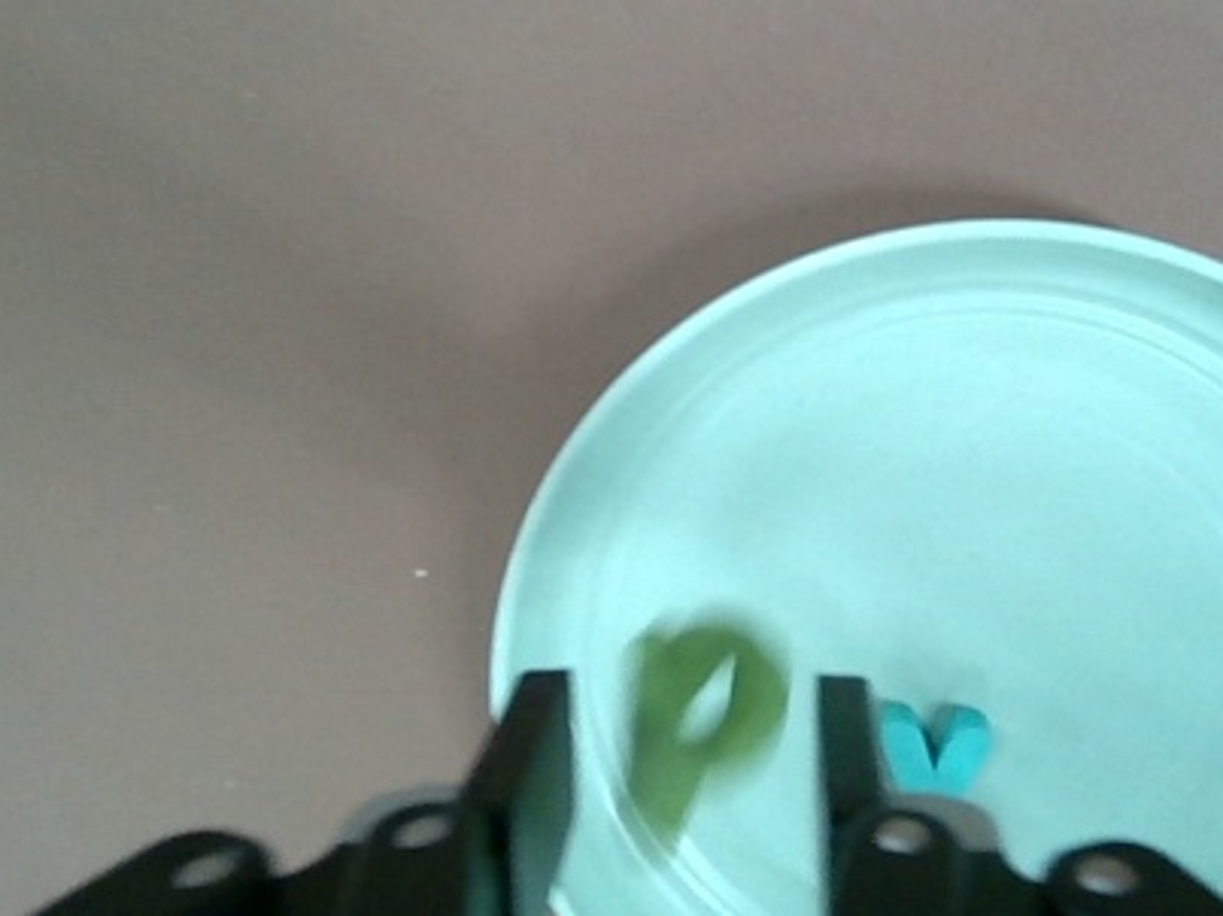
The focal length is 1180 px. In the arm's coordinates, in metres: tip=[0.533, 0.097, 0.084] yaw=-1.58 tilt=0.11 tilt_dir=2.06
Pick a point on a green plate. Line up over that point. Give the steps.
Green plate: pixel (1042, 474)
Going straight down, the gripper lands at: (756, 543)
Gap right in the picture: about 0.058 m
Gap up in the picture: about 0.016 m
Picture right, in the arm's axes = (cos(yaw), sin(yaw)) = (cos(-1.58), sin(-1.58)) = (-0.009, -1.000)
Picture up, in the arm's axes = (-sin(yaw), cos(yaw)) = (1.000, -0.009)
Move = gap right * picture right + gap up * picture up = 0.058 * (-0.009, -1.000) + 0.016 * (1.000, -0.009) = (0.015, -0.058) m
New position = tip + move = (0.533, 0.097) + (0.015, -0.058) = (0.548, 0.039) m
Distance to move = sqrt(0.015^2 + (-0.058)^2) = 0.060 m
Lined up before moving (within 0.02 m)? 0.060 >= 0.02, so no
